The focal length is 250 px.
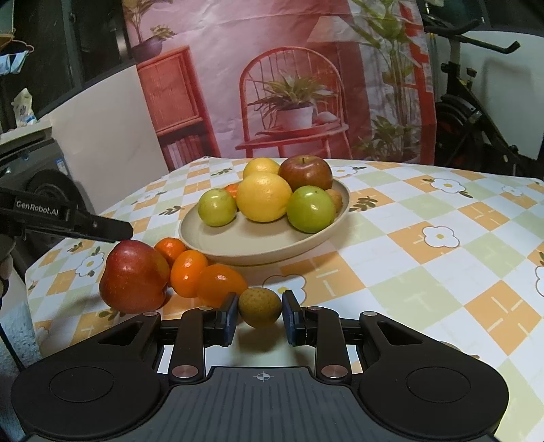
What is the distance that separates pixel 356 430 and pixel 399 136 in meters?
1.207

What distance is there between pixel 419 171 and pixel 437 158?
103.2 centimetres

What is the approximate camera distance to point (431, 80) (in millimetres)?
807

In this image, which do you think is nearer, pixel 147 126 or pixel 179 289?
pixel 179 289

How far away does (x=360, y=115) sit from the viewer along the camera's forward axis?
35.51 inches

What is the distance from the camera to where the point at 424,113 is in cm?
89.3

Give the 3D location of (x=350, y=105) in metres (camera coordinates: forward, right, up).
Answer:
(0.876, 0.365, 0.530)

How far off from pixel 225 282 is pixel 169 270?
0.195 feet

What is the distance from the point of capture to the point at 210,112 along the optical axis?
0.829m

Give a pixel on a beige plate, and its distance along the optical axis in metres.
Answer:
(245, 245), 0.262 metres

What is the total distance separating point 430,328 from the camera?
0.131 meters

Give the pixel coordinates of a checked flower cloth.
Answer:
(424, 272)

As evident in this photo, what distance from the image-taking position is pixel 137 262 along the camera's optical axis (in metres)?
0.179

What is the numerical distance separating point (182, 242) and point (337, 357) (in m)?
0.208

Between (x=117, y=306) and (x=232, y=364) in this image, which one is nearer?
(x=232, y=364)

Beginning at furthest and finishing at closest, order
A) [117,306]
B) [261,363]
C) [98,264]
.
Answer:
[98,264]
[117,306]
[261,363]

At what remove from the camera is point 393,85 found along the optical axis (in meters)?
0.833

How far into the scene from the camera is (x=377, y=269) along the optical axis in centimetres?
19.3

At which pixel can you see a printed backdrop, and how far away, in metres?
(289, 85), 0.814 metres

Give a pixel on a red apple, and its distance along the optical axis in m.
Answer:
(306,171), 0.271 m

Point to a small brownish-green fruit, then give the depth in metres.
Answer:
(259, 306), 0.136 metres

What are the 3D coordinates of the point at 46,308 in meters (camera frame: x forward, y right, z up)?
(0.241, -0.287, -0.095)
